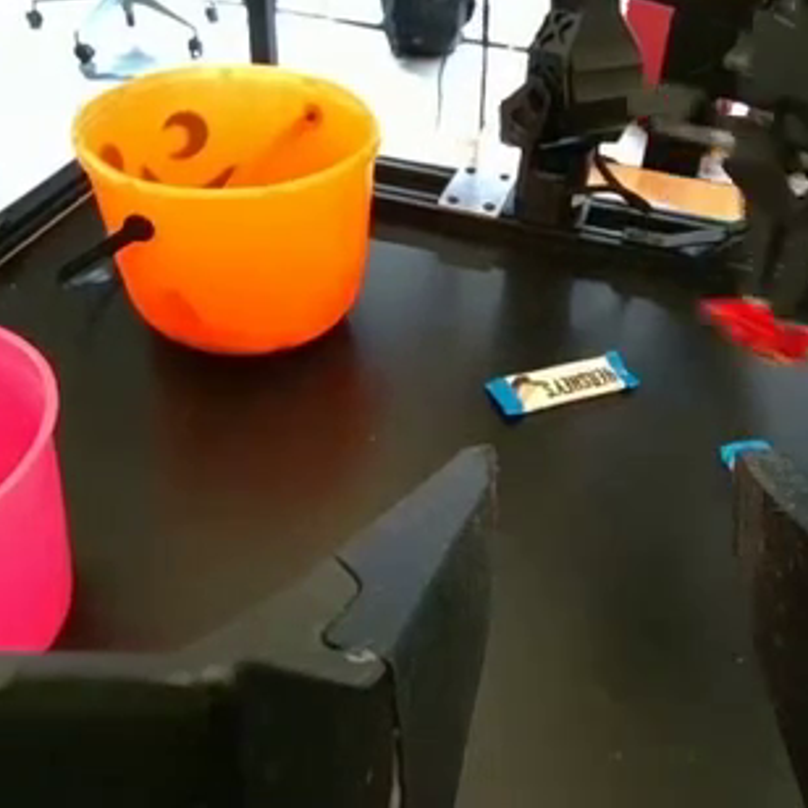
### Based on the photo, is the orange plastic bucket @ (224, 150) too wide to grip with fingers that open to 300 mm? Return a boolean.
false

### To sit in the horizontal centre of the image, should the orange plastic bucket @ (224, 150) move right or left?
right

